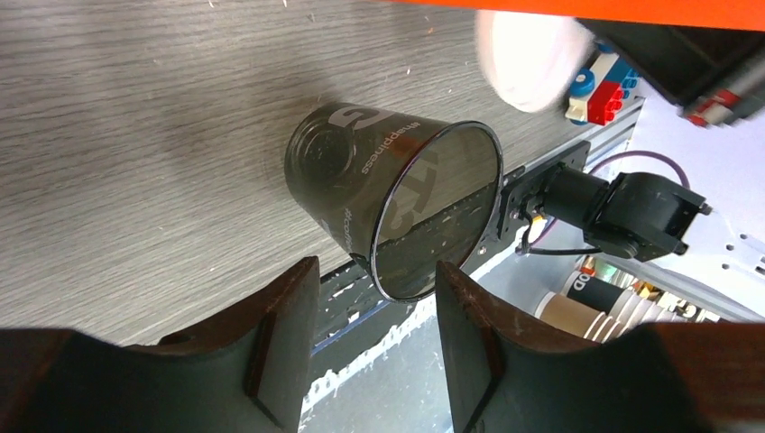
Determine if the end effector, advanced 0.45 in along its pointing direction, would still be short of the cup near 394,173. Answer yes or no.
yes
